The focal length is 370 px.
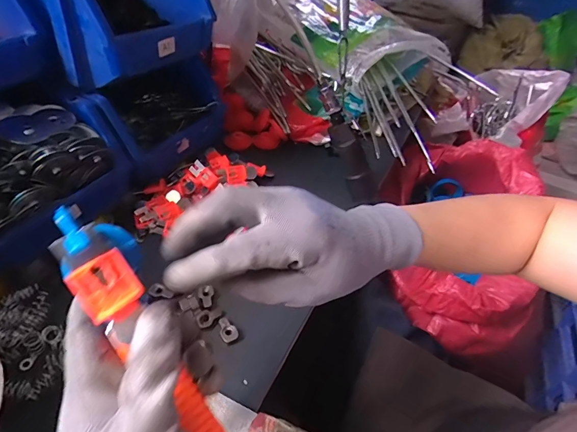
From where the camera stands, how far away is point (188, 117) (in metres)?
0.606

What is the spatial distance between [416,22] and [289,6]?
1.521m

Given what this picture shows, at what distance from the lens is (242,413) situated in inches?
13.26

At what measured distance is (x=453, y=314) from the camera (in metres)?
0.577

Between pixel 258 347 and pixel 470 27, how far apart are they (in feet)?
6.967

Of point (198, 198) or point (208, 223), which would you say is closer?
point (208, 223)

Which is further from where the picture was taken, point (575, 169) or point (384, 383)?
point (575, 169)

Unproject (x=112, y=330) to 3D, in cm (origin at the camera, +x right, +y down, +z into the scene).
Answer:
(-8.7, 5.7, 18.2)

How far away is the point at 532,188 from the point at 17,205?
0.792m

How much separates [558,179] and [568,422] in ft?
6.636

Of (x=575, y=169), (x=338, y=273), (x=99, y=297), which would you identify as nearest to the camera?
(x=99, y=297)

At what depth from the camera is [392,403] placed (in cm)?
48.5

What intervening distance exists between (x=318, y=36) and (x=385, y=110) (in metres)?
0.187

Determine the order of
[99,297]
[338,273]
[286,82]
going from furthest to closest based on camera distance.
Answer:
[286,82]
[338,273]
[99,297]

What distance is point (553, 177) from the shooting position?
1.885 meters

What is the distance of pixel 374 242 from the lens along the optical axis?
0.245m

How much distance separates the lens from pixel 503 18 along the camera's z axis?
2048 mm

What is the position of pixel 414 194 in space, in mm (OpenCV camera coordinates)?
(290, -49, 845)

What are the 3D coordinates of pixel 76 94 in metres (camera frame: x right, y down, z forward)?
(-0.268, -0.154, 0.463)

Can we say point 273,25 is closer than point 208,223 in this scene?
No

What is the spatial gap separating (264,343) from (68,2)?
1.394 ft

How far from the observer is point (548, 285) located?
32.9 cm

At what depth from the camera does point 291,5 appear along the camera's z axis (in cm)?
75.5
